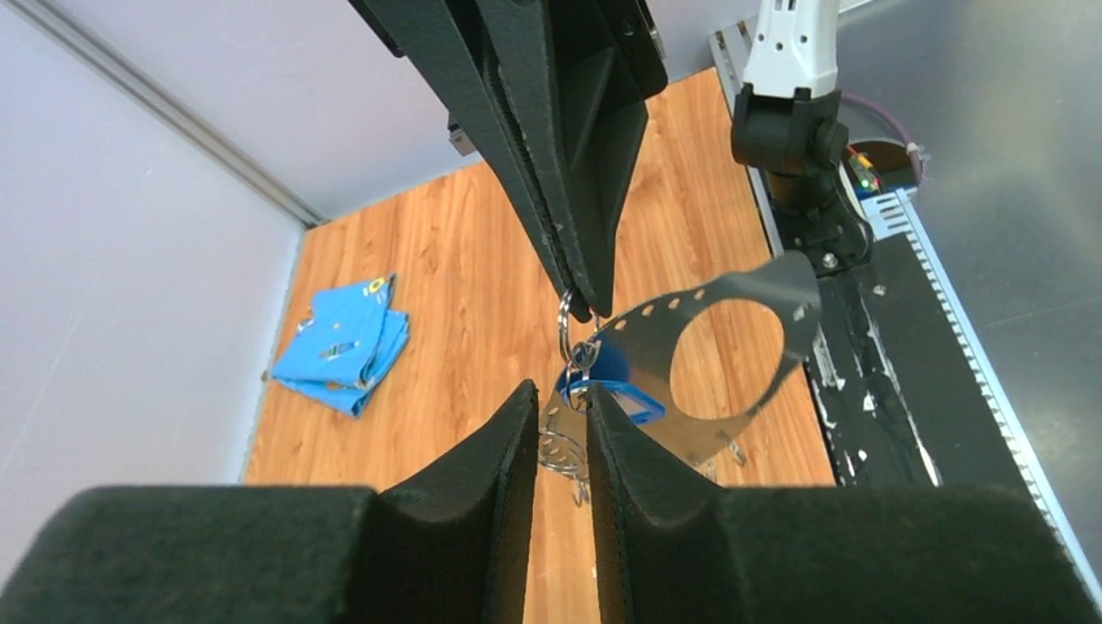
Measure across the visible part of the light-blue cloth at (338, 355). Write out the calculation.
Physical size ≈ 18.5 cm
Edge pixels: (315, 398), (383, 278)
Size in the image = √((383 - 315)² + (398 - 278)²) = 138 px
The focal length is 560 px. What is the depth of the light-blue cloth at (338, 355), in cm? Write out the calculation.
Depth = focal length · physical size / size in the image = 560 · 18.5 / 138 = 75.1 cm
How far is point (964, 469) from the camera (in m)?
0.41
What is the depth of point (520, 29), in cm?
13.0
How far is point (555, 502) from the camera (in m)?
0.54
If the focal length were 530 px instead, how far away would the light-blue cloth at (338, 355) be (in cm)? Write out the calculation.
Depth = focal length · physical size / size in the image = 530 · 18.5 / 138 = 71.1 cm
